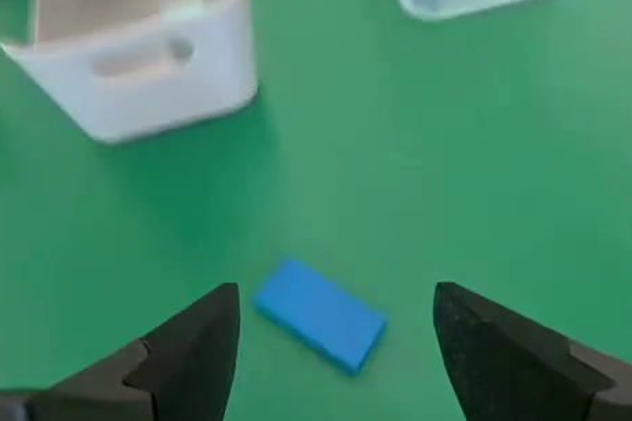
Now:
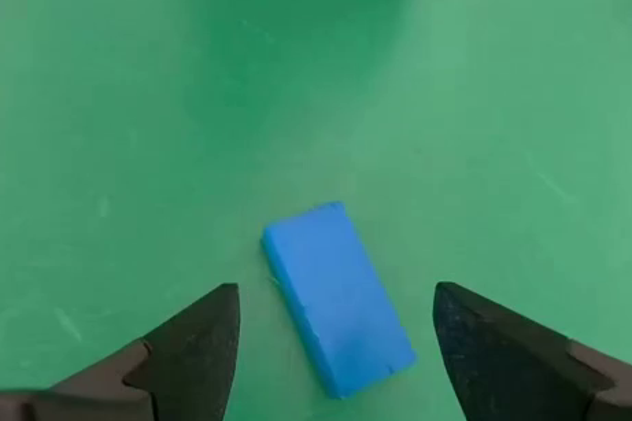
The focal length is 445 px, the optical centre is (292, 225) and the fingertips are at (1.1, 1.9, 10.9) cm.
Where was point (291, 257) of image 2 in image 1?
[272, 300]
